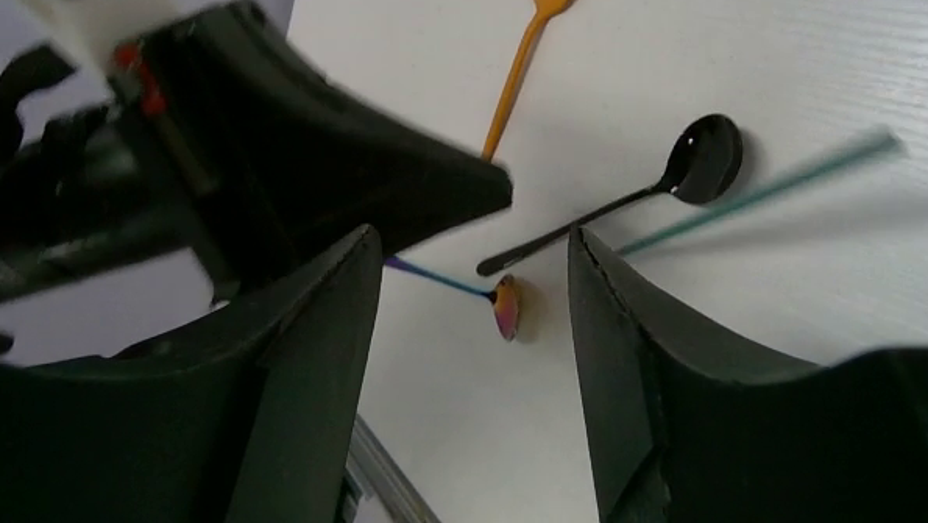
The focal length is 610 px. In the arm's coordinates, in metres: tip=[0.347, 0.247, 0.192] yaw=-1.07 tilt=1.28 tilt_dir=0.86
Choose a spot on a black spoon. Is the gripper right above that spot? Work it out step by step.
Black spoon: pixel (705, 160)
Going straight down, the gripper lands at: (795, 275)
Gap right in the image ≈ -0.027 m
Gap up in the image ≈ 0.052 m
Image right, in the arm's axes = (cos(yaw), sin(yaw)) = (cos(-1.07), sin(-1.07)) = (0.480, -0.877)
Image up, in the arm's axes = (-sin(yaw), cos(yaw)) = (0.877, 0.480)
Move = gap right * image right + gap up * image up = -0.027 * (0.480, -0.877) + 0.052 * (0.877, 0.480) = (0.033, 0.049) m
Target = tip + move = (0.347, 0.247) + (0.033, 0.049) = (0.380, 0.296) m
Distance to move = sqrt(0.033^2 + 0.049^2) = 0.059 m
Lined up (within 0.02 m)? 0.059 >= 0.02, so no
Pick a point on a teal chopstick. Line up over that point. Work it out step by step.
Teal chopstick: pixel (878, 144)
Going straight down, the gripper lands at: (795, 275)
Gap right in the image ≈ 0.040 m
Gap up in the image ≈ 0.050 m
Image right, in the arm's axes = (cos(yaw), sin(yaw)) = (cos(-1.07), sin(-1.07)) = (0.480, -0.877)
Image up, in the arm's axes = (-sin(yaw), cos(yaw)) = (0.877, 0.480)
Move = gap right * image right + gap up * image up = 0.040 * (0.480, -0.877) + 0.050 * (0.877, 0.480) = (0.063, -0.011) m
Target = tip + move = (0.347, 0.247) + (0.063, -0.011) = (0.410, 0.236) m
Distance to move = sqrt(0.063^2 + (-0.011)^2) = 0.064 m
Lined up already (within 0.02 m)? 0.064 >= 0.02, so no
